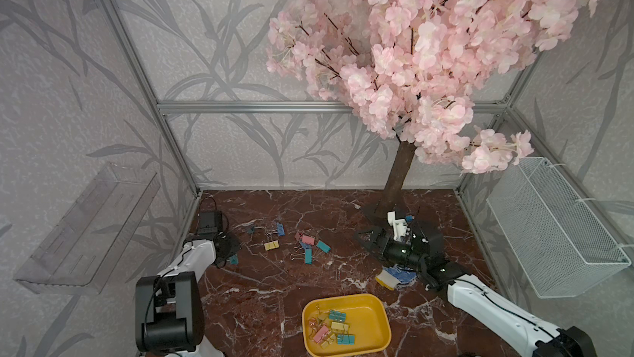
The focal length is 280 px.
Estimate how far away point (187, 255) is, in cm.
59.1
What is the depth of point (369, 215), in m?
1.144
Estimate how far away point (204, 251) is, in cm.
62.3
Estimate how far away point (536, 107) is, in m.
0.861
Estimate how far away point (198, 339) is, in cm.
48.4
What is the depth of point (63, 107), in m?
0.631
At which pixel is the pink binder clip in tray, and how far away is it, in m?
(323, 330), 0.824 m
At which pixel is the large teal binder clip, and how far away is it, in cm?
(320, 244), 104.3 cm
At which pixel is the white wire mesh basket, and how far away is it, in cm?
(570, 253), 61.0 cm
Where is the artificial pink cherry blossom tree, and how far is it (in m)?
(402, 62), 0.481 m
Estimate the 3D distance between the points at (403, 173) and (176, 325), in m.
0.768
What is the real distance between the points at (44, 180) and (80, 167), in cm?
9.3
